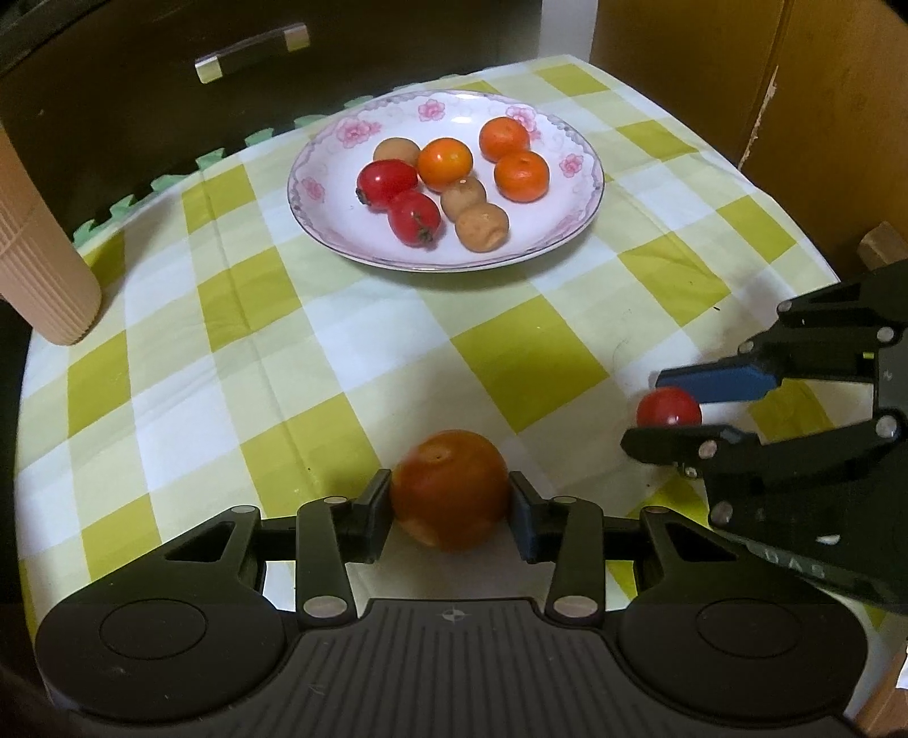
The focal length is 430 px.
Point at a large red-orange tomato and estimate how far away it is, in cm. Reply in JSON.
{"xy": [449, 487], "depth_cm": 12.8}
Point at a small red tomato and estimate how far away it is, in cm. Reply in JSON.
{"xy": [383, 180], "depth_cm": 21.5}
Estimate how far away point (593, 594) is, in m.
0.063
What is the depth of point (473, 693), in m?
0.042
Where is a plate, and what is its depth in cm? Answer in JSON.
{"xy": [326, 206], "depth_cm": 22.5}
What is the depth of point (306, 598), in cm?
6.2
